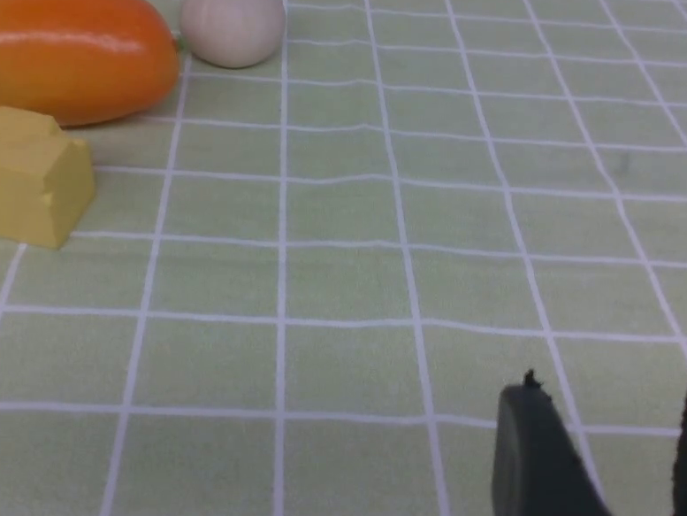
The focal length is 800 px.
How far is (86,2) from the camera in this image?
0.323 metres

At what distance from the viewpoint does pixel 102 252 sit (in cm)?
29.6

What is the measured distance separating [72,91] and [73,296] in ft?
0.308

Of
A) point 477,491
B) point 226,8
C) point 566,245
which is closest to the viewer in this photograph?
point 477,491

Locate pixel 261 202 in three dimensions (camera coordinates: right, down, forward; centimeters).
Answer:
(-3.4, -2.3, 32.6)

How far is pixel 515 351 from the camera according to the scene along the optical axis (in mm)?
284

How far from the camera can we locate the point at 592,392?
0.906 ft

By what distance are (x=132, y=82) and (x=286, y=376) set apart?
14.6 cm

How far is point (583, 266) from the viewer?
12.58 inches

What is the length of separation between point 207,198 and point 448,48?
0.177 m

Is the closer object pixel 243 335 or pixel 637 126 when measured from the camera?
pixel 243 335

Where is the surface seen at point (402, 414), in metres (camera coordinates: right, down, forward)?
(0.019, 0.050, 0.260)

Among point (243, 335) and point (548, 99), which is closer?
point (243, 335)

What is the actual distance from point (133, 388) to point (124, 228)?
7.6cm

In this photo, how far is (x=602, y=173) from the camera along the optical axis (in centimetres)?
36.4

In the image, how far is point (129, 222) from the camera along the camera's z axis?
0.309 m

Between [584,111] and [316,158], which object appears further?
[584,111]

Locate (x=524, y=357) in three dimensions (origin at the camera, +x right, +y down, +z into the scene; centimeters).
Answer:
(6.3, 3.4, 28.3)

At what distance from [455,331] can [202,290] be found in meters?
0.092

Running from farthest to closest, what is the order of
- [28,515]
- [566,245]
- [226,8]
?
[226,8] → [566,245] → [28,515]

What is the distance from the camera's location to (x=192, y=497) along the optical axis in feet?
0.756

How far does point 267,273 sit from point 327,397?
59 mm

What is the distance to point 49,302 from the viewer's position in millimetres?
276
